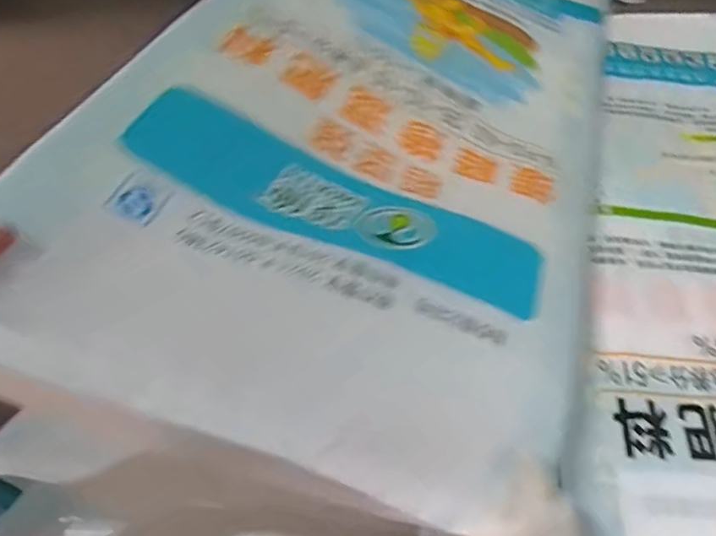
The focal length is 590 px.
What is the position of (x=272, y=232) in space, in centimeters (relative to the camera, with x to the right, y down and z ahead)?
(-6.5, -2.7, 49.2)

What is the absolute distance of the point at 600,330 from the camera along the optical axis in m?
0.527

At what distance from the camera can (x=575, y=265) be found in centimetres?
56.3

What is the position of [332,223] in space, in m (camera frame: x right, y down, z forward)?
(-0.019, -0.038, 0.518)

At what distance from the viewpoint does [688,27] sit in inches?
36.15

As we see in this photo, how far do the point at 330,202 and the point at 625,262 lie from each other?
31.4 cm

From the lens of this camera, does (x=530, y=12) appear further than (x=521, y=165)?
Yes

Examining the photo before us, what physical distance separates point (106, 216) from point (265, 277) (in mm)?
119

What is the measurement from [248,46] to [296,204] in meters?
0.174

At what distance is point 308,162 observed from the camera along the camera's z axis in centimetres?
56.0

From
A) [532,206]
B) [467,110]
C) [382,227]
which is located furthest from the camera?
[467,110]

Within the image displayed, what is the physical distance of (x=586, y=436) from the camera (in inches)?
17.65

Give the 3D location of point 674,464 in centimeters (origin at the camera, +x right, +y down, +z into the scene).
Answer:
(26.1, 16.3, 44.3)

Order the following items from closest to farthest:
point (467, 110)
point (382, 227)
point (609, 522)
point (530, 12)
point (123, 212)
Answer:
point (609, 522), point (123, 212), point (382, 227), point (467, 110), point (530, 12)

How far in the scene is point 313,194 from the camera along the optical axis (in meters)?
0.532

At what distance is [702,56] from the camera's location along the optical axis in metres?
0.847

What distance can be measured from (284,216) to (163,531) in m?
0.290

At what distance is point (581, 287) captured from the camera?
54.8 cm

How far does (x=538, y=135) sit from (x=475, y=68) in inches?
4.48

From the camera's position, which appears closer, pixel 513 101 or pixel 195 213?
pixel 195 213

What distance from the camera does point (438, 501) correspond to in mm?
410

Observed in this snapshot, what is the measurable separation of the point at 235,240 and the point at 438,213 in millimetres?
181

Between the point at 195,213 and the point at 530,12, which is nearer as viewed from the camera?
the point at 195,213
